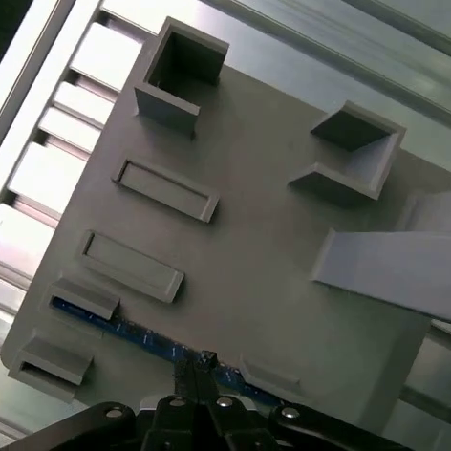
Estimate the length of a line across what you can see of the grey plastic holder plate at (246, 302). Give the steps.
Physical size ~ 21.6 cm
Edge pixels: (72, 196), (415, 352)
Apparent size = sqrt((415 - 72)**2 + (352 - 196)**2) = 377 px
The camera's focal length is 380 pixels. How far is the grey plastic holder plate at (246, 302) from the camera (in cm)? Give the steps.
Depth = focal length * physical size / apparent size = 380 * 21.6 / 377 = 21.8 cm
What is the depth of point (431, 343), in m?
0.22
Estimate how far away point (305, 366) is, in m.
0.21
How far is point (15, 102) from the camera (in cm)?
22.0
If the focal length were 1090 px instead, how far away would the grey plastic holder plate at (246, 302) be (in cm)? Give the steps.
Depth = focal length * physical size / apparent size = 1090 * 21.6 / 377 = 62.5 cm
